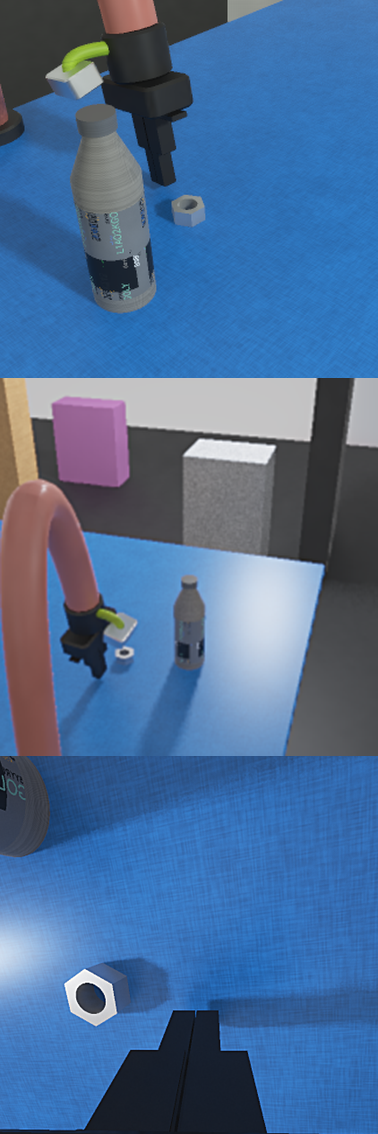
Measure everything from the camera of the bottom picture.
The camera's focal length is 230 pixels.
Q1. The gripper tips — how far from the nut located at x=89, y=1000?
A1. about 7.2 cm

